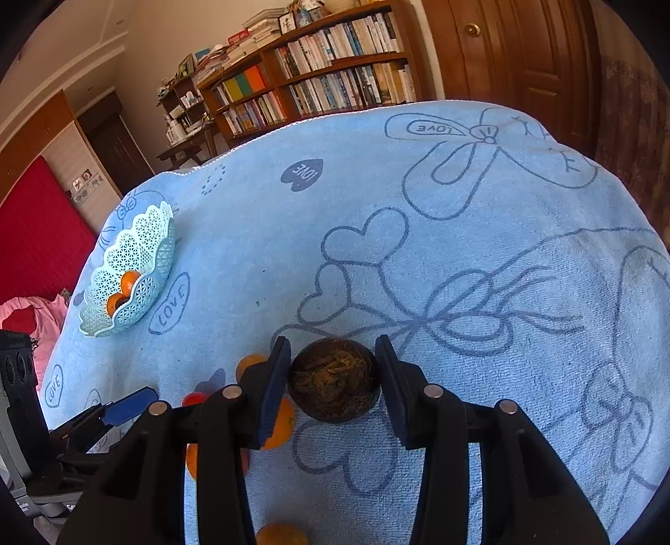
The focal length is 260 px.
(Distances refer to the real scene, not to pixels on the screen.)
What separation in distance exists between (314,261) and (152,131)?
4.503 meters

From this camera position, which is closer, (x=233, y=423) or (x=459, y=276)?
(x=233, y=423)

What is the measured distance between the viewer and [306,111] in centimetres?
130.2

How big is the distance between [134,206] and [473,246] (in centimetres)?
54.8

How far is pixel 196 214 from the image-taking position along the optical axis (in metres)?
0.368

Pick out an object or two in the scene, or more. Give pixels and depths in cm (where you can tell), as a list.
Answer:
- dark brown fruit (333, 386): 10.1 cm
- small yellowish fruit (246, 365)
- red tomato (193, 397)
- blue towel (481, 251): 16.9 cm

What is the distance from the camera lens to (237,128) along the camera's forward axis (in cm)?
171.6

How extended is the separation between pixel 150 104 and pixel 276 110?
2.708 meters

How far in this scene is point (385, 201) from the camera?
0.762 feet

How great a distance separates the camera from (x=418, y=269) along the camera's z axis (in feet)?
0.587

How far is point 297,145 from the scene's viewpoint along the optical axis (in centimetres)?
37.7

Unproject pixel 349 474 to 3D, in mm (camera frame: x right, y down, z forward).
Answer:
(9, 106, 109)

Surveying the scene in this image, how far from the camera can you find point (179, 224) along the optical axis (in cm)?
36.7

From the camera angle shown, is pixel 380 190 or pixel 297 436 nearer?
pixel 297 436

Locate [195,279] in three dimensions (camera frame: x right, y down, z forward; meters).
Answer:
(-0.152, 0.003, 0.257)

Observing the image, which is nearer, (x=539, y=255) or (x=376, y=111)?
(x=539, y=255)

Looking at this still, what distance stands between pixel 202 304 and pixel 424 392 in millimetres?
221

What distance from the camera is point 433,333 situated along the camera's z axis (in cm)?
14.7
